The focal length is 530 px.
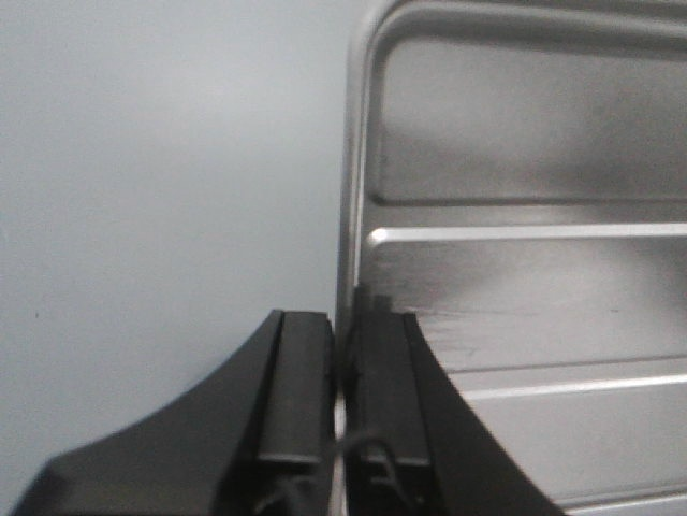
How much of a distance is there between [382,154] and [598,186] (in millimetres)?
63

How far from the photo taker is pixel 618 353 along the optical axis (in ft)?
0.509

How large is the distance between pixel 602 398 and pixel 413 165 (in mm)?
94

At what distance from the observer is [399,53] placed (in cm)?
12.3

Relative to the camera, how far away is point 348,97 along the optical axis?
4.68 inches

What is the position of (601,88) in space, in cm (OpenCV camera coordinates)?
(7.0, -3.7, 13.9)

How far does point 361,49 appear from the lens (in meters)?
0.114

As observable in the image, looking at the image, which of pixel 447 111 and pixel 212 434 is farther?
pixel 447 111

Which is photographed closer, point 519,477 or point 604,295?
point 519,477

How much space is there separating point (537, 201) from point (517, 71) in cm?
3.5

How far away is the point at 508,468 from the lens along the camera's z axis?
0.228ft

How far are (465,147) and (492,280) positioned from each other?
38 mm

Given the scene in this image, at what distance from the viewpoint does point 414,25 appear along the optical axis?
11.7 cm

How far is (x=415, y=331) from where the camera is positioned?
4.23 inches

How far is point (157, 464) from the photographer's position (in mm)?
61

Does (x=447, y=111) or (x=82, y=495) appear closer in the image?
(x=82, y=495)

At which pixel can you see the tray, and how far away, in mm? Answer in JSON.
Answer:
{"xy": [538, 269], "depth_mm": 146}

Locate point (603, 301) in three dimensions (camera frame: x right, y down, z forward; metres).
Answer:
(0.077, 0.019, 0.151)
